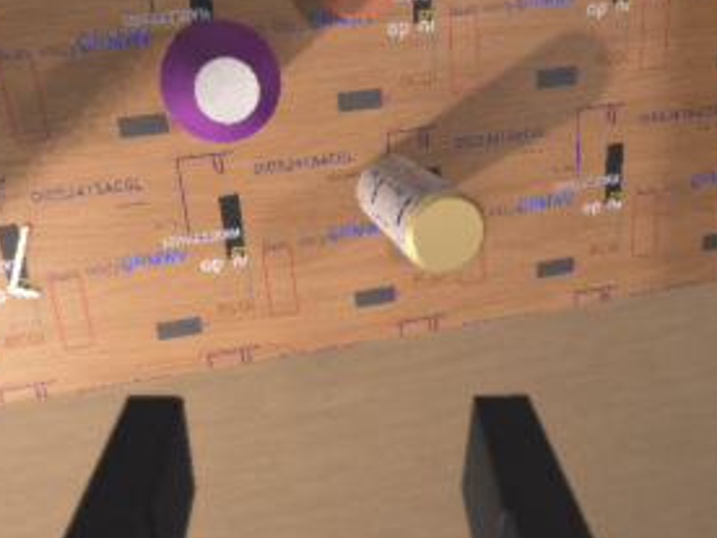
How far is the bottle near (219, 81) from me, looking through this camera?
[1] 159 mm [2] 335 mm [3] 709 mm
[2]
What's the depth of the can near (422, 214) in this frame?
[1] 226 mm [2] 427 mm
[2]
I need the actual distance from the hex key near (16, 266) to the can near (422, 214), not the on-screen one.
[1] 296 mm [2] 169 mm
[1]
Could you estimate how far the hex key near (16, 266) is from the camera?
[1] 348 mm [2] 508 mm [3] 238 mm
[2]
